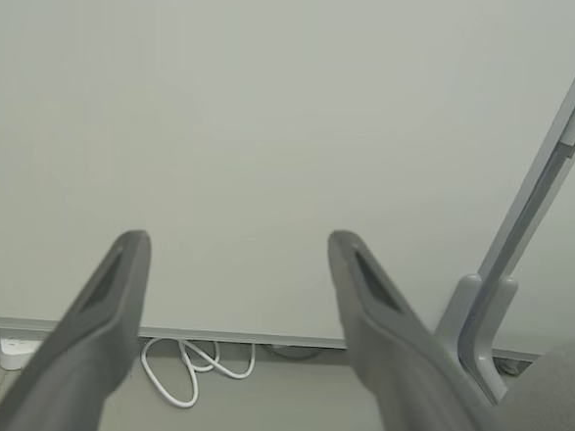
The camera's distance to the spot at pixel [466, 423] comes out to six centimetres.
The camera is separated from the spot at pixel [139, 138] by sixty-one centimetres.
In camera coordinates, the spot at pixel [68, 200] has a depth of sixty-three centimetres.
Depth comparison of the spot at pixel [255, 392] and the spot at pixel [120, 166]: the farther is the spot at pixel [255, 392].
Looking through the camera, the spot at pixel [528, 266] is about eighty-eight centimetres away.
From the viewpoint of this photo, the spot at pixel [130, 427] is sixty-eight centimetres away.
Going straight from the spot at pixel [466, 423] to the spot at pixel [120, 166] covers sixty-two centimetres.
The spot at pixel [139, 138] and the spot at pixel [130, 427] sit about forty-two centimetres from each other.
